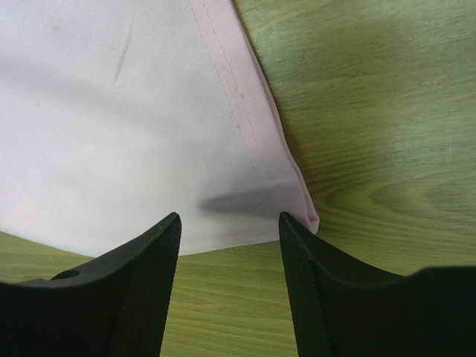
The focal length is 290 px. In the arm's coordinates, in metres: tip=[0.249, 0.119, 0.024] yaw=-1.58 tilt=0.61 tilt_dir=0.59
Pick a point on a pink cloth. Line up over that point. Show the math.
Pink cloth: pixel (139, 117)
Where the gripper would land: (236, 208)
Gap right in the picture ~ -0.055 m
Gap up in the picture ~ 0.047 m
Picture right, in the arm's axes = (cos(yaw), sin(yaw)) = (cos(-1.58), sin(-1.58)) = (-0.009, -1.000)
Picture up, in the arm's axes = (-sin(yaw), cos(yaw)) = (1.000, -0.009)
Move = gap right * picture right + gap up * picture up = -0.055 * (-0.009, -1.000) + 0.047 * (1.000, -0.009) = (0.047, 0.055) m
New position = tip + move = (0.249, 0.119) + (0.047, 0.055) = (0.296, 0.174) m
Distance to move = sqrt(0.047**2 + 0.055**2) = 0.072 m
Lined up before moving (within 0.02 m)? 0.072 >= 0.02, so no
